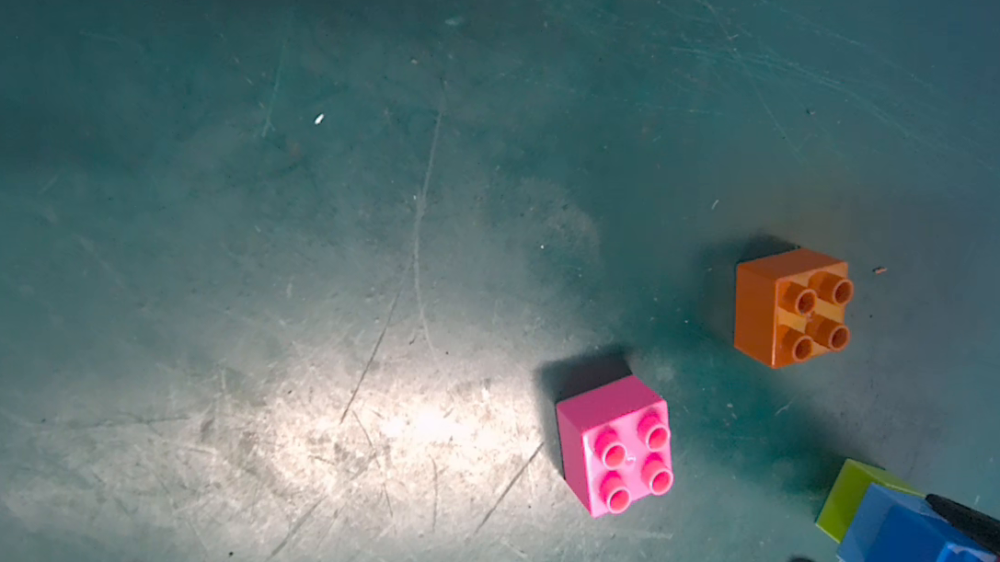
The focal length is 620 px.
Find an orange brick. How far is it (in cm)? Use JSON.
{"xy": [792, 288], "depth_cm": 20.7}
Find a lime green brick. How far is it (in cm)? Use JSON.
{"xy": [854, 476], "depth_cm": 25.7}
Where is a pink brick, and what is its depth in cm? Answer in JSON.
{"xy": [614, 430], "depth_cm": 19.5}
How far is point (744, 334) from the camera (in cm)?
22.3
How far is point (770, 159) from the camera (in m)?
0.216
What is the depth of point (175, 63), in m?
0.149
